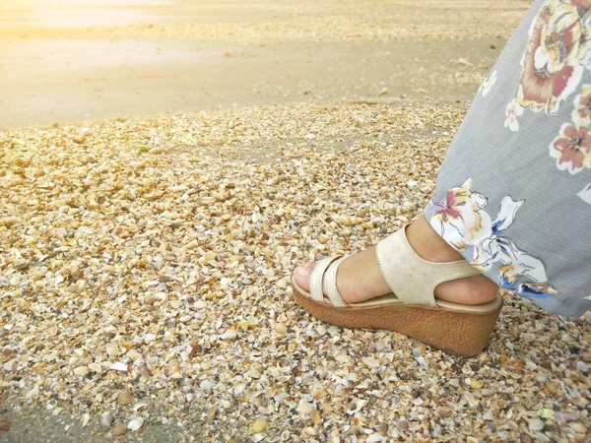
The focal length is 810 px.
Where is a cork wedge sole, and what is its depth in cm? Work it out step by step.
Pixel: (414, 322)
Edge pixels: (297, 302), (491, 332)
Span in pixels = √((491 - 297)² + (332 - 302)²) = 196 px
Real span ≈ 22.7 cm
Depth = focal length · real span / span in pixels = 810 · 22.7 / 196 = 93.8 cm
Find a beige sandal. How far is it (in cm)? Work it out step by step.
Pixel: (406, 300)
Edge pixels: (292, 277), (494, 318)
Span in pixels = √((494 - 292)² + (318 - 277)²) = 206 px
Real span ≈ 23.8 cm
Depth = focal length · real span / span in pixels = 810 · 23.8 / 206 = 93.6 cm
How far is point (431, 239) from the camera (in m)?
0.888
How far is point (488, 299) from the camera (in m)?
0.898
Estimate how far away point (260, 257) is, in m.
1.128
